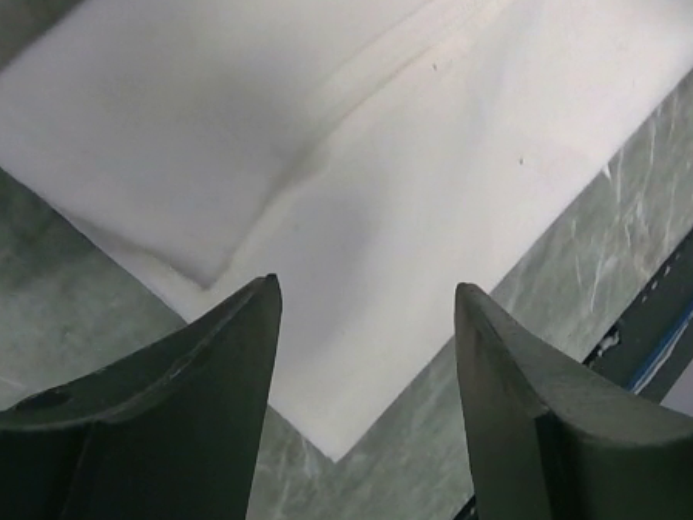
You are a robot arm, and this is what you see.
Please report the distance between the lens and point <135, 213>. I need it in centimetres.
Around 15.6 cm.
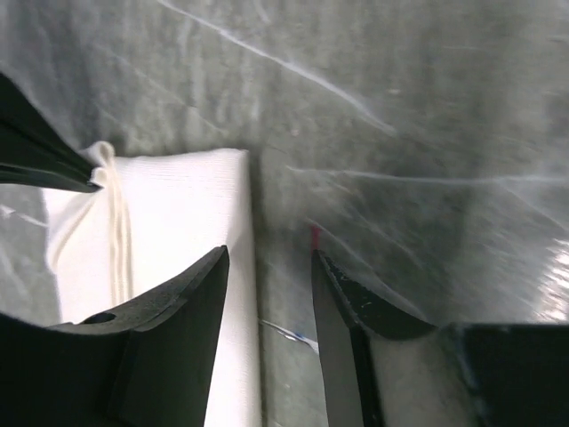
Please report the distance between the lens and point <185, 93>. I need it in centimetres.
Around 18.2 cm.
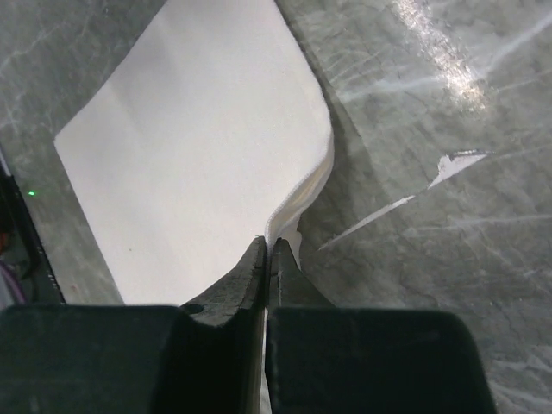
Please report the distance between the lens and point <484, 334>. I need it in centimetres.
Around 16.3 cm.
